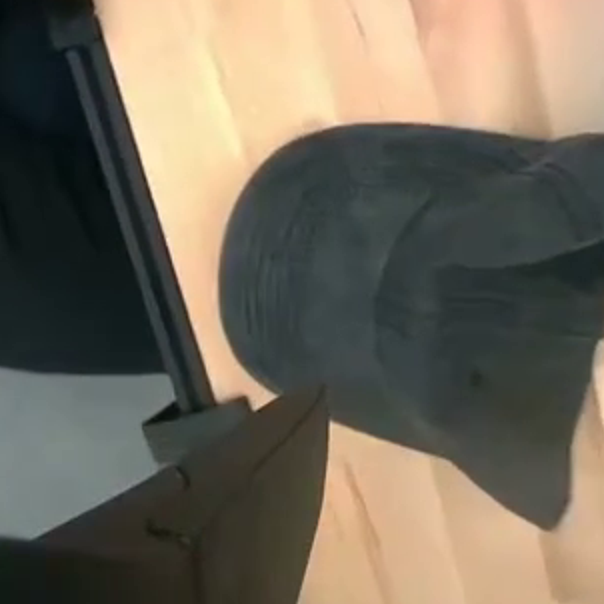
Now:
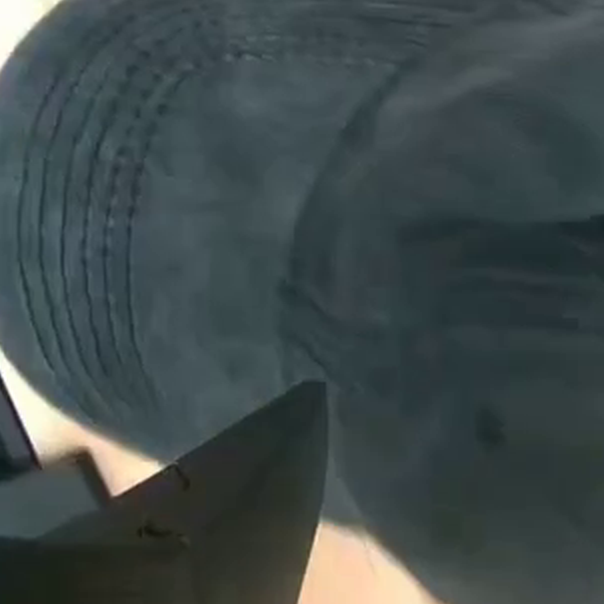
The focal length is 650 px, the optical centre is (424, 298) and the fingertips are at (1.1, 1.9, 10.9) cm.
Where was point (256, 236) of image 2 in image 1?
[365, 273]
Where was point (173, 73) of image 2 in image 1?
[326, 195]
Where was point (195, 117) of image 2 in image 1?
[337, 217]
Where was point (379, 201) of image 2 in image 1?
[423, 257]
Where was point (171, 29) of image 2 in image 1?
[325, 173]
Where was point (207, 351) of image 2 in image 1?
[338, 329]
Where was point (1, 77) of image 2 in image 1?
[241, 195]
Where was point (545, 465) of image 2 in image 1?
[505, 394]
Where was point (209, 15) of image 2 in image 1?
[343, 166]
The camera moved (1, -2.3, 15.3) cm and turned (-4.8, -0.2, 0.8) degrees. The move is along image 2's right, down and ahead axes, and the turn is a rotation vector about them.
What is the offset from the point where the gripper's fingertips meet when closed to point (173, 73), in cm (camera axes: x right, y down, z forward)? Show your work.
In image 1: (326, 195)
Lens distortion: small
Corrected for the turn = (326, 195) rotated by (4.8, 0.2, -0.8) degrees = (325, 140)
Disparity in x = 325 − 173 = 152 px
Pixels from centre = 325 − 424 = -99 px
Depth = (focal length × move right − pixels from centre × move ahead) / disparity = (650 × 1 − (-99) × 15.3) / 152 = (650 − (-1514.7)) / 152 = 2164.7 / 152 = 14.2 cm
Right of the camera = (x − centre x) × depth / focal length = (173 − 424) × 14.2 / 650 = -5.5 cm
Down from the camera = (y − centre y) × depth / focal length = (73 − 298) × 14.2 / 650 = -4.9 cm
From the fingertips = (right, down, depth) − fingertips = (-5.5, -4.9, 14.2) − (1.1, 1.9, 10.9) = (-6.6, -6.8, 3.3) cm
Would closing now pinch that exact spot? no
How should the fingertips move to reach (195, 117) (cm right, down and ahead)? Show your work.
In image 1: (337, 217)
Lens distortion: small
Corrected for the turn = (337, 217) rotated by (4.8, 0.2, -0.8) degrees = (337, 162)
Disparity in x = 337 − 195 = 142 px
Pixels from centre = 337 − 424 = -87 px
Depth = (focal length × move right − pixels from centre × move ahead) / disparity = (650 × 1 − (-87) × 15.3) / 142 = (650 − (-1331.1)) / 142 = 1981.1 / 142 = 14.0 cm
Right of the camera = (x − centre x) × depth / focal length = (195 − 424) × 14.0 / 650 = -4.9 cm
Down from the camera = (y − centre y) × depth / focal length = (117 − 298) × 14.0 / 650 = -3.9 cm
From the fingertips = (right, down, depth) − fingertips = (-4.9, -3.9, 14.0) − (1.1, 1.9, 10.9) = (-6.0, -5.8, 3.1) cm
Would closing now pinch that exact spot? no
